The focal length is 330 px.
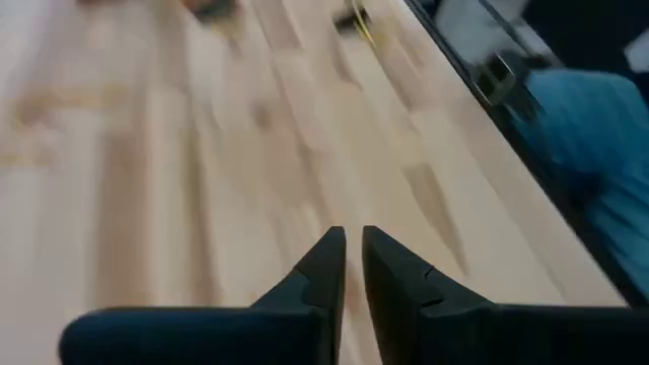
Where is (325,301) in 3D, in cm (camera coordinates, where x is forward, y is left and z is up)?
(6.0, 0.0, -2.1)

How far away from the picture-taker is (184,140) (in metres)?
0.309

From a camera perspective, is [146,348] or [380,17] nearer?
[146,348]

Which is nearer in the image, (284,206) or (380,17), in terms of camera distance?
(284,206)

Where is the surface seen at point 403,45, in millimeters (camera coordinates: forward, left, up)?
(429, -100, 184)

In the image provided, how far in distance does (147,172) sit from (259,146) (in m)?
0.100

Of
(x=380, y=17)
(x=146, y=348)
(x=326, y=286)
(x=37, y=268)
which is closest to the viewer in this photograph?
(x=146, y=348)

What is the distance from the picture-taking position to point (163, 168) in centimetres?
29.1

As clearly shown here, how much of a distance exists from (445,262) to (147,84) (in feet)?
1.118

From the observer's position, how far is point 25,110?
0.308m

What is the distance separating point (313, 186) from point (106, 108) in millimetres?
219

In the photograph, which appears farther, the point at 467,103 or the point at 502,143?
the point at 467,103

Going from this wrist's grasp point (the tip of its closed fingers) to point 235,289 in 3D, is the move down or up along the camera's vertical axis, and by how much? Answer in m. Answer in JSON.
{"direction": "down", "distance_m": 0.058}

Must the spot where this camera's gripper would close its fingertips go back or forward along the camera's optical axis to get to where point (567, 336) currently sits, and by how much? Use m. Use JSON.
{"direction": "back", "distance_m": 0.074}

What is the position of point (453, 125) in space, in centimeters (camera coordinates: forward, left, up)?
(36.0, -14.0, 6.6)

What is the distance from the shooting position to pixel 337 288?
6.6 centimetres

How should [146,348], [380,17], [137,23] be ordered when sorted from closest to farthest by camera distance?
[146,348], [137,23], [380,17]

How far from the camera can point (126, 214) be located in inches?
10.39

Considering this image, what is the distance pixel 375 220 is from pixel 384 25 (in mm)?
299

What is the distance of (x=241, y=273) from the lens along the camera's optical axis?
249 mm

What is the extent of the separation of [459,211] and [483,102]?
0.155 m

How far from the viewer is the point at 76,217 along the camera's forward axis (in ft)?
0.846

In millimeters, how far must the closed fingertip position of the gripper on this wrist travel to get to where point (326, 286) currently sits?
45

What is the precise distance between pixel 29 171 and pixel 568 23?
7.419 feet

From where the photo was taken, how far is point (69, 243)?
9.69 inches

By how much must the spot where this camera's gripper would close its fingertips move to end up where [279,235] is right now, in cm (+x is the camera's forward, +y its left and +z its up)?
(15.9, 4.9, -2.2)

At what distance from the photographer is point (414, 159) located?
0.327 m
